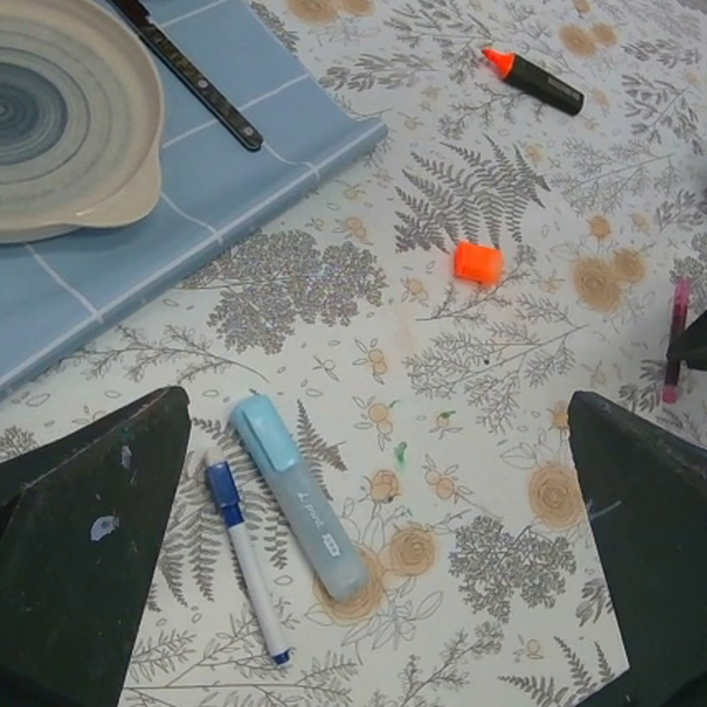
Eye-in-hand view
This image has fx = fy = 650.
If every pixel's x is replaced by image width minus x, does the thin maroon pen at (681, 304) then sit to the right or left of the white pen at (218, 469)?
left
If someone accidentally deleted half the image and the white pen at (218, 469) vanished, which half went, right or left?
left
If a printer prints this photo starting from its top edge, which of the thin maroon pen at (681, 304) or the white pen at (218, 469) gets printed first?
the thin maroon pen
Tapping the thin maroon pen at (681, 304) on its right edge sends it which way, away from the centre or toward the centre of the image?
toward the centre
